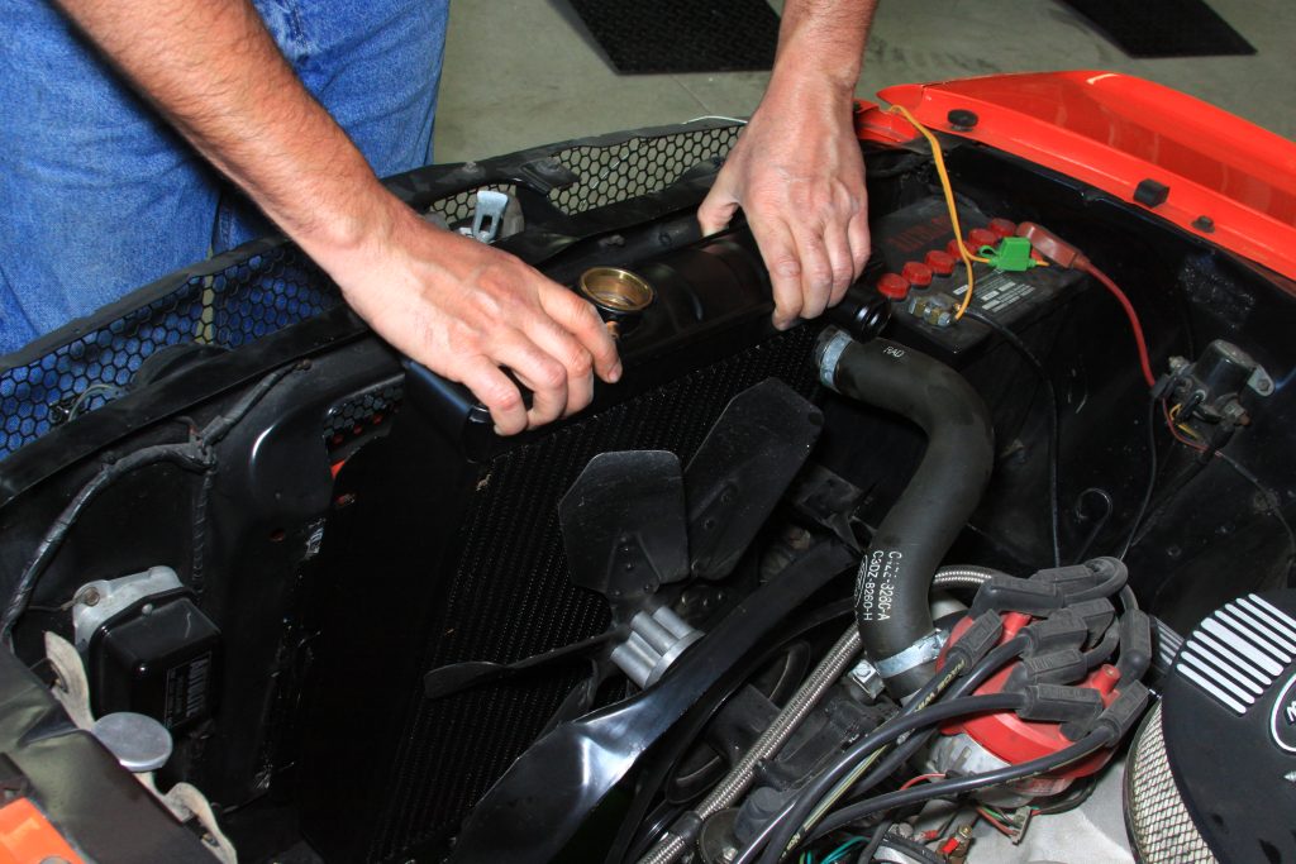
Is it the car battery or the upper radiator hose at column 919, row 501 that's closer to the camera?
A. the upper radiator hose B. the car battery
A.
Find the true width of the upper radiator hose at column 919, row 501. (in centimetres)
5 cm
